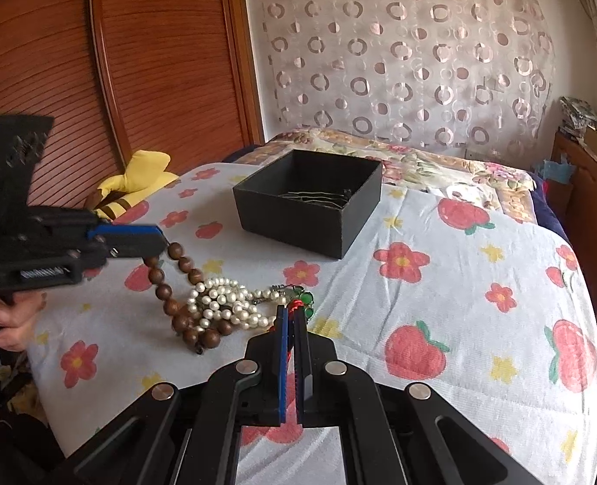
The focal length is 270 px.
Operator: Between the surface at (166, 359) and the surface at (178, 30), what's closest to the camera?
Robot: the surface at (166, 359)
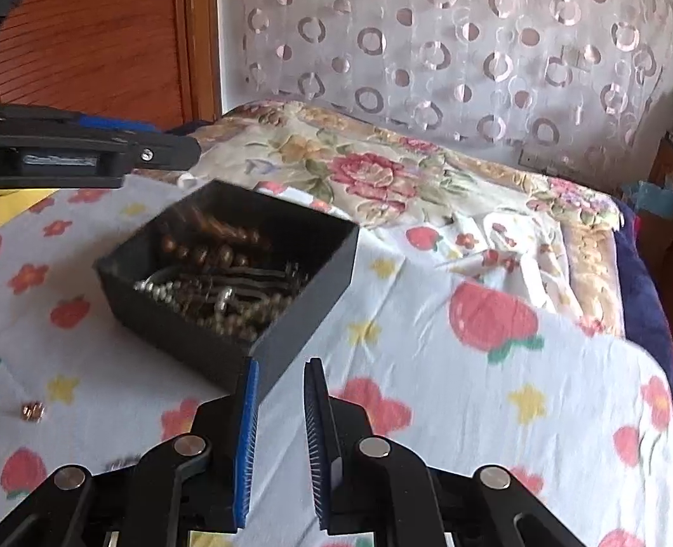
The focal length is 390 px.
Operator: Between the surface at (240, 70) and the surface at (475, 9), what's closest to the camera?
Robot: the surface at (475, 9)
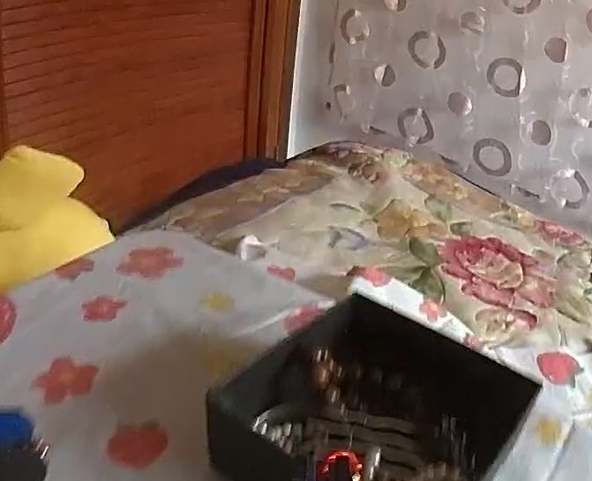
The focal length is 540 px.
Operator: Between the surface at (501, 324) and the surface at (324, 31), what's closest to the camera?
Robot: the surface at (501, 324)
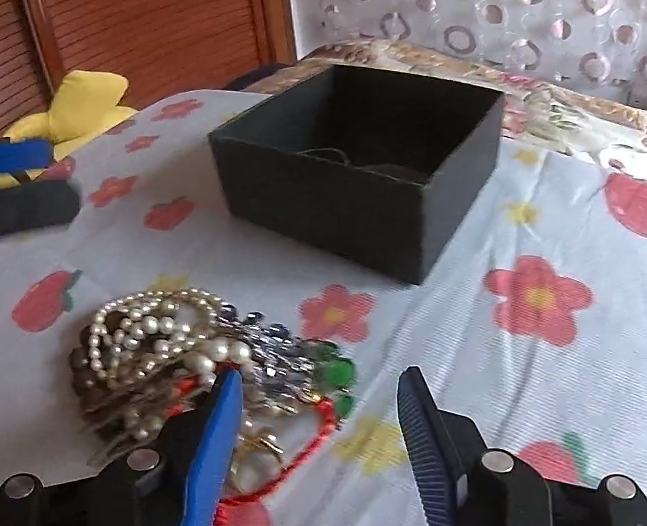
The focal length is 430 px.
Operator: Between the surface at (134, 95) and the surface at (261, 363), what's closest to the camera?
Robot: the surface at (261, 363)
